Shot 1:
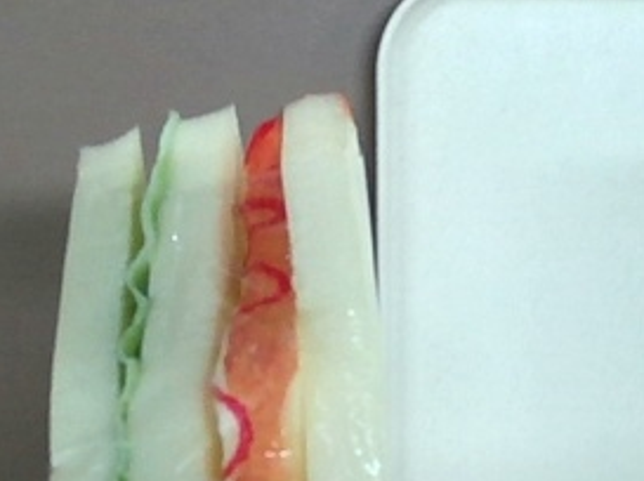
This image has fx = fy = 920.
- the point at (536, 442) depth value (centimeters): 35.9
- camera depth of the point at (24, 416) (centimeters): 35.5
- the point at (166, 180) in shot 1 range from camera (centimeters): 15.9
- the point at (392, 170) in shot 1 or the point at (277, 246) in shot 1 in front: point at (277, 246) in shot 1
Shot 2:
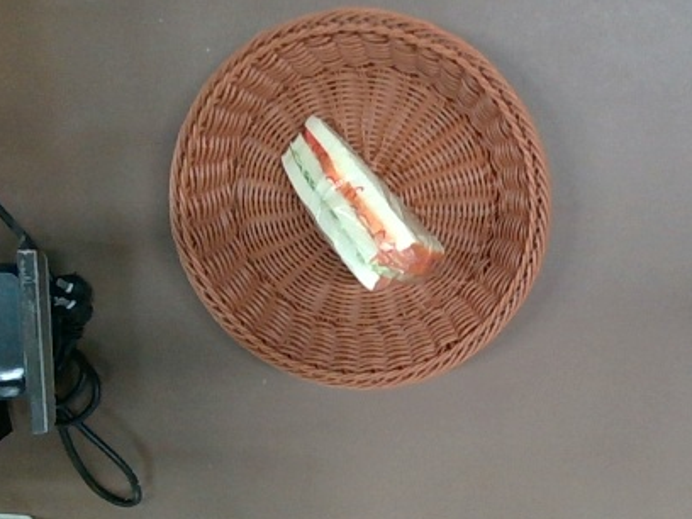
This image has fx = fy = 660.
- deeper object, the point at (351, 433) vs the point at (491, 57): point at (351, 433)
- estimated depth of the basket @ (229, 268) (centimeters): 55.7
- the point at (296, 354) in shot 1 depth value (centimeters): 13.1
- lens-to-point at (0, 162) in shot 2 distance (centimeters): 59.6
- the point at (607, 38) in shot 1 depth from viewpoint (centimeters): 33.9
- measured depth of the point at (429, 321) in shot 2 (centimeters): 55.3
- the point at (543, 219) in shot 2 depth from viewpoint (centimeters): 49.3
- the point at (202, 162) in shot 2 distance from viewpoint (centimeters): 53.1
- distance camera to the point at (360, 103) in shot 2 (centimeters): 53.7
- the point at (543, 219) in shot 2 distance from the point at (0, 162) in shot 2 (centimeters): 45.5
